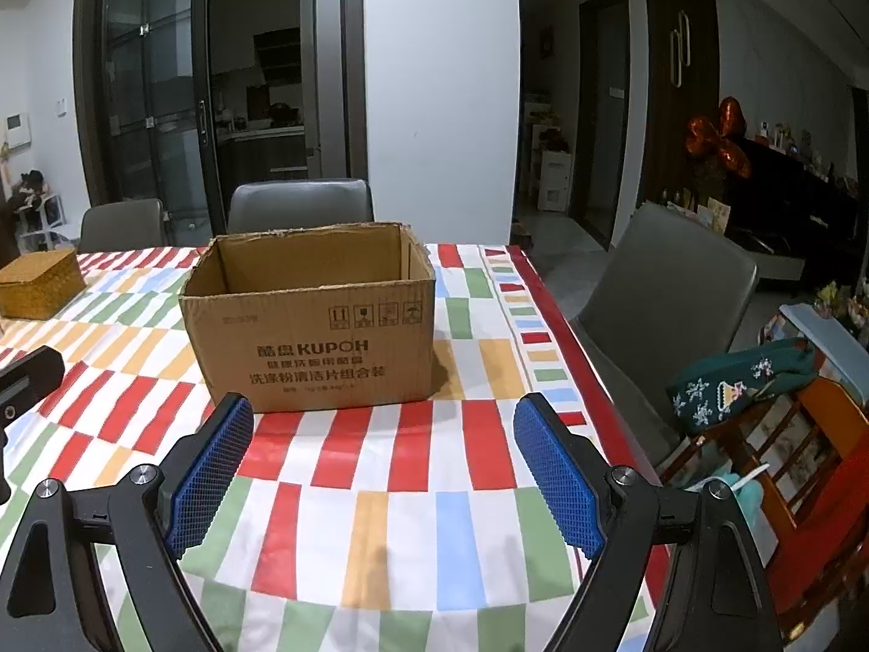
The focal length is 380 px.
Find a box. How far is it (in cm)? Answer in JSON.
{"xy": [294, 320], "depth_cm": 31.9}
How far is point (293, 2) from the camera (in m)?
2.703
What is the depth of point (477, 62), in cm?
120.9
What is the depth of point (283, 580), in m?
0.219
